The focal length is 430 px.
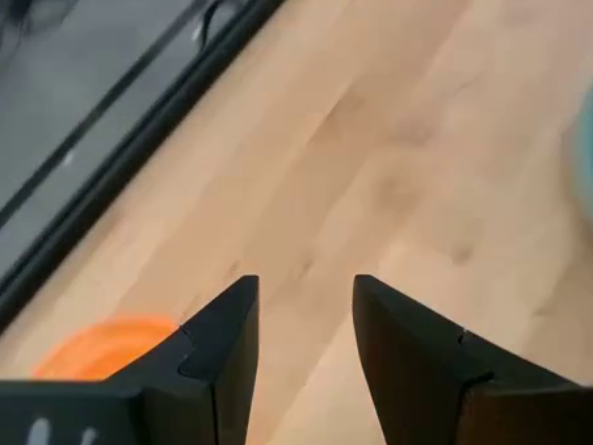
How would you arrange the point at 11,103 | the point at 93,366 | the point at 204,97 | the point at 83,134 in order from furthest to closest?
1. the point at 11,103
2. the point at 83,134
3. the point at 204,97
4. the point at 93,366

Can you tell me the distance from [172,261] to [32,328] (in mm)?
109

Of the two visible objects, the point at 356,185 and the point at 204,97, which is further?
the point at 204,97

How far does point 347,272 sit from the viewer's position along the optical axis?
0.891ft

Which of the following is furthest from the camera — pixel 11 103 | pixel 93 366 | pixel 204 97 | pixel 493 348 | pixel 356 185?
pixel 11 103

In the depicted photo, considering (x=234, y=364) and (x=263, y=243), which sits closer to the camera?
(x=234, y=364)

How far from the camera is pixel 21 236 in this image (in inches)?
53.01

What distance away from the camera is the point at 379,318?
0.087m

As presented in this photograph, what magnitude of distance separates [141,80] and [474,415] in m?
1.870

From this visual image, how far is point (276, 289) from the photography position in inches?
10.73

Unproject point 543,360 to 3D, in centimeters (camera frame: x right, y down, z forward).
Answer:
(13.1, 7.3, 23.3)

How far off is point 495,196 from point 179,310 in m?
0.219

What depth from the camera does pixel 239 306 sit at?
8.6cm

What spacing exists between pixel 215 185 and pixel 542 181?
0.222 m

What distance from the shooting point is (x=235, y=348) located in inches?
2.90

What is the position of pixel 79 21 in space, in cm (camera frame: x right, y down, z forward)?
(-107.0, -98.9, 201.6)

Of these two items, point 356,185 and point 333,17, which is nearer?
point 356,185

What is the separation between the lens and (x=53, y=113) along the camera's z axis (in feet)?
5.617

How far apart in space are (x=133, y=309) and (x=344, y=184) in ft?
0.555

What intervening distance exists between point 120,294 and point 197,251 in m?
0.061

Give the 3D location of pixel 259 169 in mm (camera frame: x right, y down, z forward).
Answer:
(-29, -39, 320)

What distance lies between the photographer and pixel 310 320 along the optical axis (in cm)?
26.0

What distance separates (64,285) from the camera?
29.6 cm
